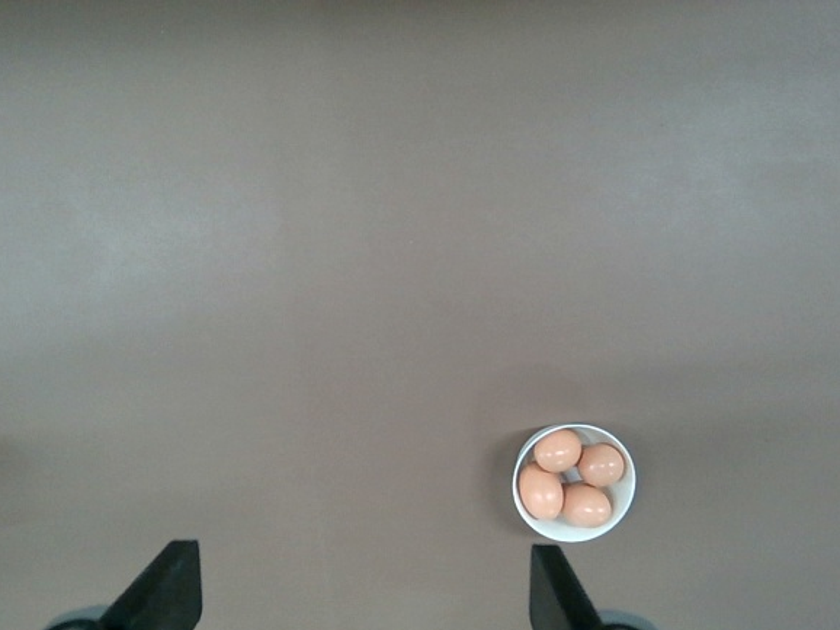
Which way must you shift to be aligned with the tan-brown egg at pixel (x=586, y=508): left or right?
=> Right
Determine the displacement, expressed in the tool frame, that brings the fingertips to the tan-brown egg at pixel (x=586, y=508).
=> Right 7.1in / down 5.0in / forward 13.6in
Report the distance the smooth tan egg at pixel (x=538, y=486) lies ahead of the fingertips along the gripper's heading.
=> About 14.4in
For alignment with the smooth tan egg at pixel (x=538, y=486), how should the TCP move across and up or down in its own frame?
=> Right 5.5in / down 4.5in
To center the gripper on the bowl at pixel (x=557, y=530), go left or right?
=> Right
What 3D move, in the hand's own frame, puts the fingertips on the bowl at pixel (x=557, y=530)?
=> Right 6.3in / down 6.2in / forward 14.3in
